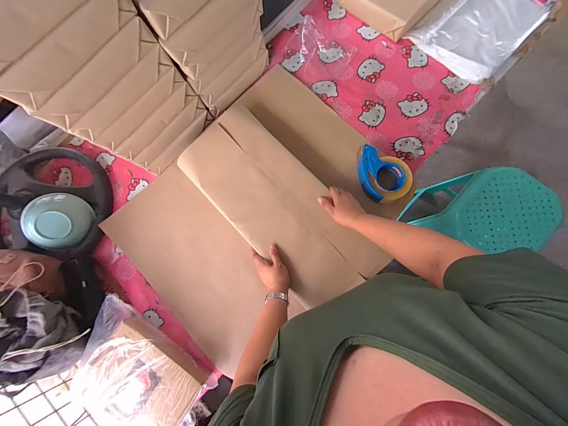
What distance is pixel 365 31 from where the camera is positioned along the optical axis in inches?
31.74

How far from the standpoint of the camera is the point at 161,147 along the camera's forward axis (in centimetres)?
71.4

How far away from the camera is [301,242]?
0.640 metres

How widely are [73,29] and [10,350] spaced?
659mm

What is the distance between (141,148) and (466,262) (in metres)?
0.753

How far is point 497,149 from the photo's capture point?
139.3cm

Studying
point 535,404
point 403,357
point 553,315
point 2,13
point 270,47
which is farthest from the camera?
point 270,47

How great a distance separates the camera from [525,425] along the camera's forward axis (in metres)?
0.151

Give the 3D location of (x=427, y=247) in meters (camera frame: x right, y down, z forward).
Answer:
(0.244, 0.058, 0.418)

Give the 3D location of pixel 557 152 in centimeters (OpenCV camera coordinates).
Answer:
(148.6, -33.0, 133.4)

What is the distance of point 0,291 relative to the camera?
55.3 centimetres

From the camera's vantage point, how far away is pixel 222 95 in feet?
2.492

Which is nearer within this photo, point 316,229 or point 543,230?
point 316,229

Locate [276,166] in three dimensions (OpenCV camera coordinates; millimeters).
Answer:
(-22, -130, 689)

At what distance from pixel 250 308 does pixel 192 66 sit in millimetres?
642

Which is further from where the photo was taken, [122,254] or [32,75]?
[122,254]

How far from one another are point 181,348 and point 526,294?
723 mm

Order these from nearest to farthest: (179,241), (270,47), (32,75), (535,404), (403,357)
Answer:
(535,404), (403,357), (32,75), (179,241), (270,47)

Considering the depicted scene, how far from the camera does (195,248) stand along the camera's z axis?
2.376 feet

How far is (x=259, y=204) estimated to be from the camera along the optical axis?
2.197 feet

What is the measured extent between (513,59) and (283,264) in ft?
2.992

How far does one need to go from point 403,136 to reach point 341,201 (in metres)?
0.316

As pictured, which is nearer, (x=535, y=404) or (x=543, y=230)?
(x=535, y=404)
